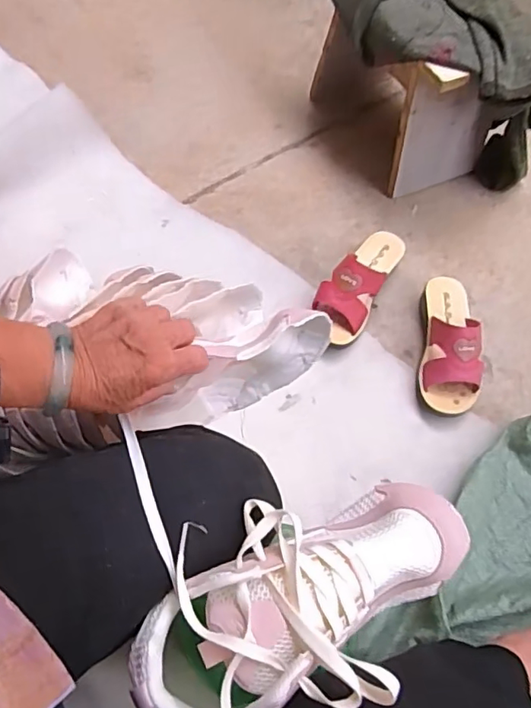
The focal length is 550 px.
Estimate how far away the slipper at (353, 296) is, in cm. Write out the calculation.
Edges: (390, 232), (330, 344)
Actual size across the line of sight ≈ 19.9 cm
Apparent size = √((390 - 330)² + (344 - 232)²) = 127 px
Distance = focal length × actual size / apparent size = 550 × 19.9 / 127 = 86.2 cm
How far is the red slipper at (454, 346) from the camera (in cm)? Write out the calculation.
Edges: (455, 279), (446, 416)
Actual size across the line of sight ≈ 20.0 cm
Apparent size = √((455 - 446)² + (416 - 279)²) = 137 px
Distance = focal length × actual size / apparent size = 550 × 20.0 / 137 = 80.3 cm
